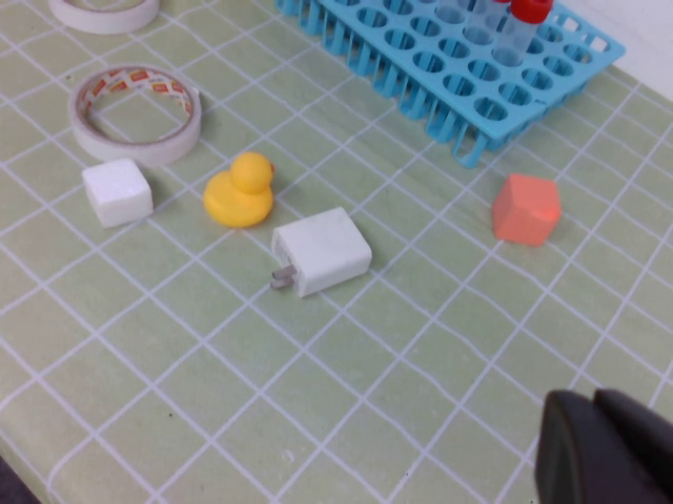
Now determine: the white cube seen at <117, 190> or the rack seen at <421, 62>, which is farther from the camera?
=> The rack
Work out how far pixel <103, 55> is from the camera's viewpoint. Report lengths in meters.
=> Approx. 0.521 meters
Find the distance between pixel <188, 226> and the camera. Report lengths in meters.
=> Approx. 0.442 meters
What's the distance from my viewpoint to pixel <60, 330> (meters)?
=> Approx. 0.383 meters
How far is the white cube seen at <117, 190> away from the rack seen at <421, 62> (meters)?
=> Approx. 0.271 meters
